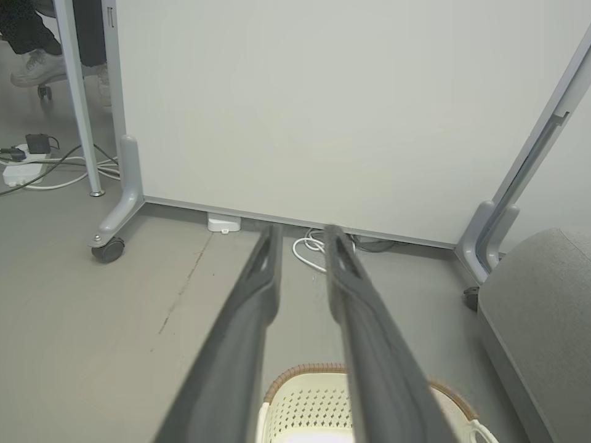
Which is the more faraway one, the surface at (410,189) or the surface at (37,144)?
surface at (37,144)
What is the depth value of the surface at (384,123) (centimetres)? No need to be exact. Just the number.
68
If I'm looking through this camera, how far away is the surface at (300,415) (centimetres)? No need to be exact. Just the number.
46
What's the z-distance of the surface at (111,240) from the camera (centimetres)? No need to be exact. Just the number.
70
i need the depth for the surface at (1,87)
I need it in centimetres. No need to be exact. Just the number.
157
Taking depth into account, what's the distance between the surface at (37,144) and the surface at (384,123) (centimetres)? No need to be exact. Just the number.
112
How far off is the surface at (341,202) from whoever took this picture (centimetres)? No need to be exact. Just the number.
81
